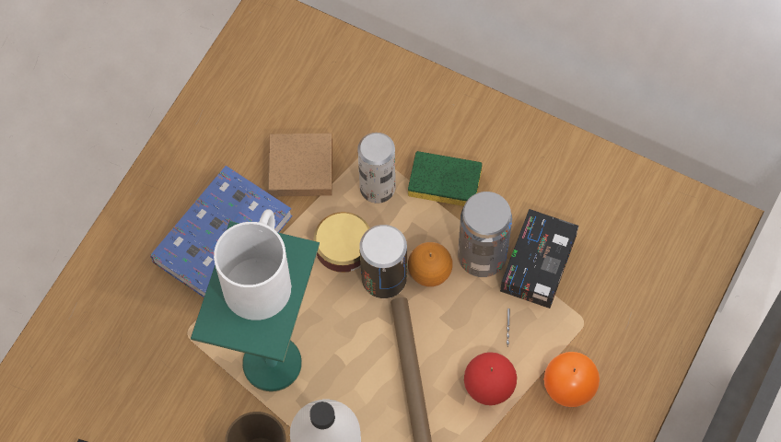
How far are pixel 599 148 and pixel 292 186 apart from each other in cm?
46.7

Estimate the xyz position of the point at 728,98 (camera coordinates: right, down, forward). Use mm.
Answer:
(502, -183, 2385)

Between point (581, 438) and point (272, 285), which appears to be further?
point (581, 438)

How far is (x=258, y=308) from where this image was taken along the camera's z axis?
197.6 centimetres

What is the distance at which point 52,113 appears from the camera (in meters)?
3.206

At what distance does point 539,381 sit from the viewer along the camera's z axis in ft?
7.453

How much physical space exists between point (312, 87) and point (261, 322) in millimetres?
575

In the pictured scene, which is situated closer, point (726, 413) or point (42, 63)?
point (726, 413)

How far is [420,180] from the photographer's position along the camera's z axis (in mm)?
2374

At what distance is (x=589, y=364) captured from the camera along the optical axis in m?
2.216

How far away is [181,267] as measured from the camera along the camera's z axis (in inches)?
91.21

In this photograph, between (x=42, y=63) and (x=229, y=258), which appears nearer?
(x=229, y=258)

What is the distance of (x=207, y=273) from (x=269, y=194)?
0.151 metres

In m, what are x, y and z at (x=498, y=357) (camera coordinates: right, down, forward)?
(0.150, 0.189, 2.219)

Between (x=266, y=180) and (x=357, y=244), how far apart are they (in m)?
0.189

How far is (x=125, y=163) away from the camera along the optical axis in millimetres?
3158

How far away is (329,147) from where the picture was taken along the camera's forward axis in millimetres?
2399

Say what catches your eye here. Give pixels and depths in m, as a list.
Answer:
- book [208,224]: 2.345 m
- can [383,261]: 2.215 m
